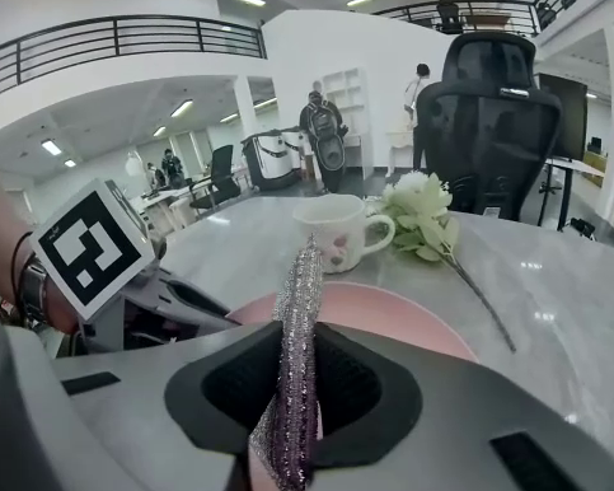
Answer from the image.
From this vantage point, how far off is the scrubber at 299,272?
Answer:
0.12 metres
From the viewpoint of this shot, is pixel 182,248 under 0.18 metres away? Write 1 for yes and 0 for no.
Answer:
0
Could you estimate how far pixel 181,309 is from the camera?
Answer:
0.13 metres
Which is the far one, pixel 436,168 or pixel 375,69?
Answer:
pixel 375,69
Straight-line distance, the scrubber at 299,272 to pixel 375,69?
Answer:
3.78 metres
